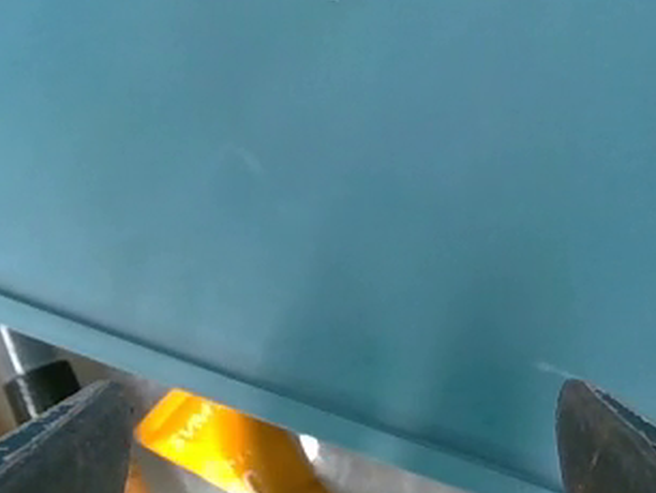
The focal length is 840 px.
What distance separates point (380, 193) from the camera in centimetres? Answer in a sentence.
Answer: The camera sees point (380, 193) at a depth of 22 centimetres.
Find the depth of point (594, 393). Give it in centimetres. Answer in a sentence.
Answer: The z-distance from the camera to point (594, 393) is 13 centimetres.
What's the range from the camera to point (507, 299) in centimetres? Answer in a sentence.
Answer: From where the picture was taken, point (507, 299) is about 22 centimetres away.
